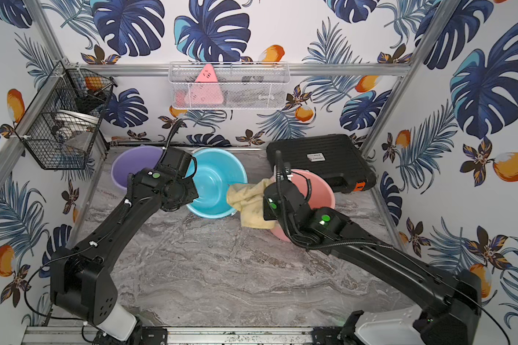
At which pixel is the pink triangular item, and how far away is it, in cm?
(207, 93), 89.0 cm
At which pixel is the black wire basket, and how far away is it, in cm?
(57, 130), 85.0 cm
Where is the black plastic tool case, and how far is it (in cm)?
(337, 156), 111.9 cm
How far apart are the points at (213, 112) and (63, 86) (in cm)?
54.2
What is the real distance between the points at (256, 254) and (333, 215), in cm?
44.5
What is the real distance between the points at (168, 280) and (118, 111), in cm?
70.5
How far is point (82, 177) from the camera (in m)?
1.117
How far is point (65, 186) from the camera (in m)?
1.004
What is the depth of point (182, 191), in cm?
71.7
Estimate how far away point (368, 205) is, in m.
1.066
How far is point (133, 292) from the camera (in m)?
0.853
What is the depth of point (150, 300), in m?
0.840
